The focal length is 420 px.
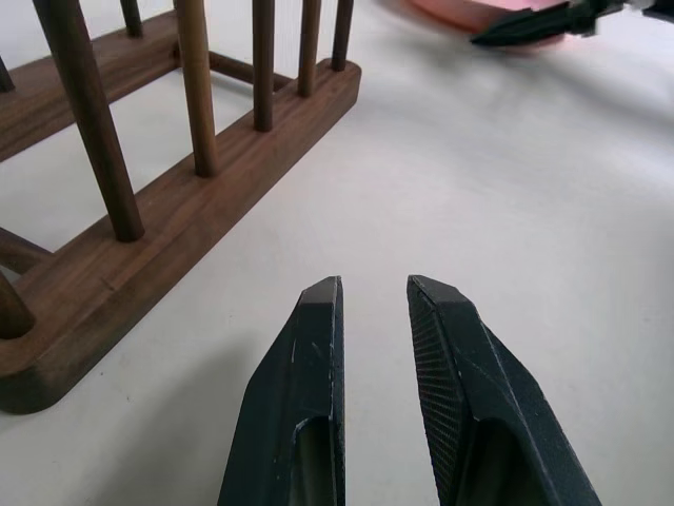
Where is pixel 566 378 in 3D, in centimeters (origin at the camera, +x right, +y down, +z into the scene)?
(7.7, 4.2, 13.8)

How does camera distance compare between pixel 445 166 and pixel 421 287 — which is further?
pixel 445 166

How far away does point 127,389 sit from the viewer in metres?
0.117

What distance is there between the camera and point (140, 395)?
0.116 metres

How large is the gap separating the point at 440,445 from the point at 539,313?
0.336 feet

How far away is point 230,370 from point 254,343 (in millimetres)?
11

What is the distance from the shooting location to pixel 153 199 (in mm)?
141

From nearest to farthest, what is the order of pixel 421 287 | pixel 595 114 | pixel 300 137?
pixel 421 287
pixel 300 137
pixel 595 114

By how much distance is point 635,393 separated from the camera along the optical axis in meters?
0.138

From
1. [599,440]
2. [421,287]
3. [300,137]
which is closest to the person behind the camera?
[421,287]

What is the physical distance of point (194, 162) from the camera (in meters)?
0.154

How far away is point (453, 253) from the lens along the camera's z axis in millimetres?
169

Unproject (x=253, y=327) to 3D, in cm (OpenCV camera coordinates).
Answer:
(-2.7, 2.4, 13.5)

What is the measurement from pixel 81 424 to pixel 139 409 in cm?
1.4

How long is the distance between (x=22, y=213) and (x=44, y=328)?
2.85 inches

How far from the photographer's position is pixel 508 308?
154 millimetres

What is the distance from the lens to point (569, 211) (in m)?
0.198

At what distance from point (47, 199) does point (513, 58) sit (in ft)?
1.035

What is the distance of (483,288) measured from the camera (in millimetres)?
159

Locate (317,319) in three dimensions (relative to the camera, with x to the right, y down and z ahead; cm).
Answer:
(-0.4, 1.2, 7.6)

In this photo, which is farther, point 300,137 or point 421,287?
point 300,137

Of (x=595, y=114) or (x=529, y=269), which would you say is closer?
(x=529, y=269)

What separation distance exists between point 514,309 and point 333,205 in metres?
0.084
